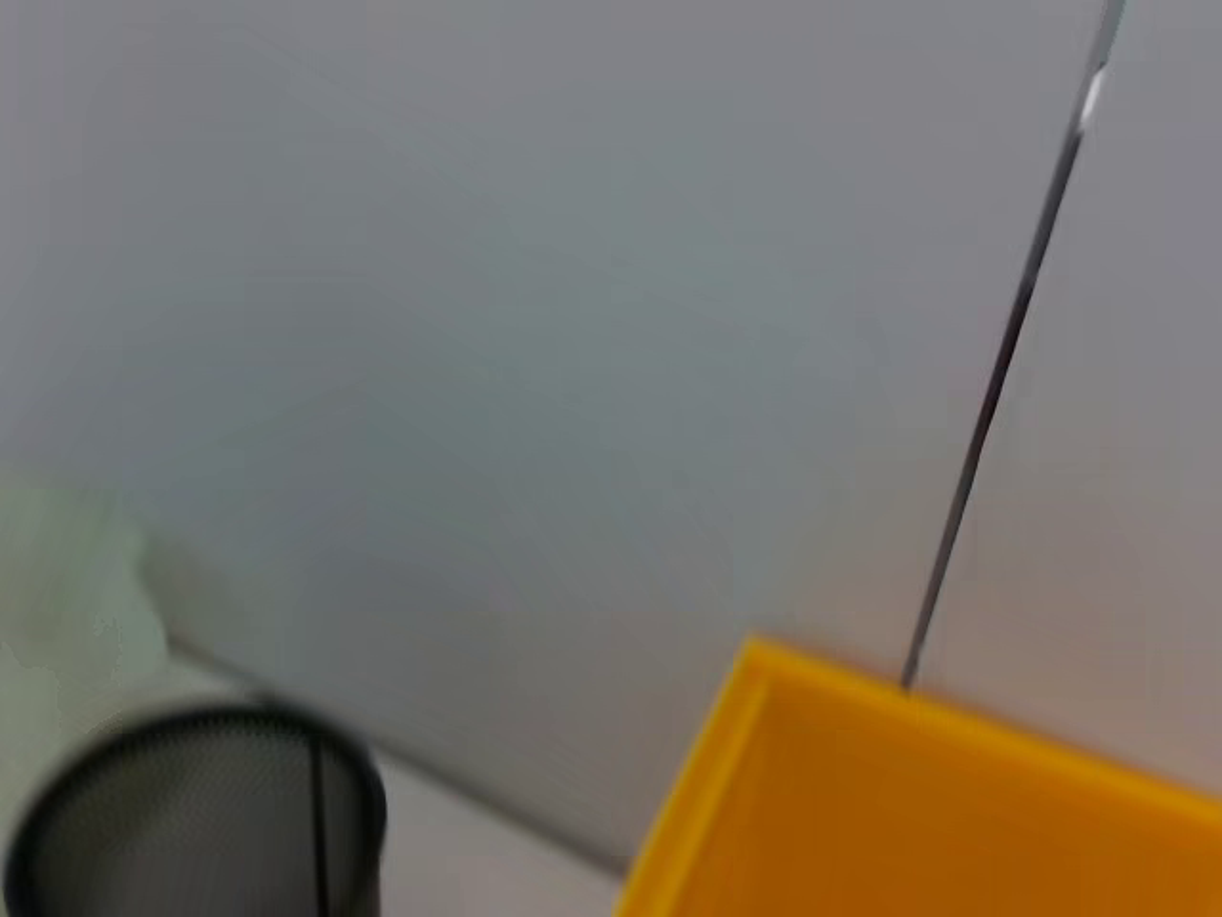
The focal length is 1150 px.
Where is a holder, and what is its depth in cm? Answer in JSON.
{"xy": [193, 812], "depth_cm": 29.4}
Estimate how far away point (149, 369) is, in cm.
39.6
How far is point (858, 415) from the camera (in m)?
0.279
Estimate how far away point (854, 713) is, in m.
0.300
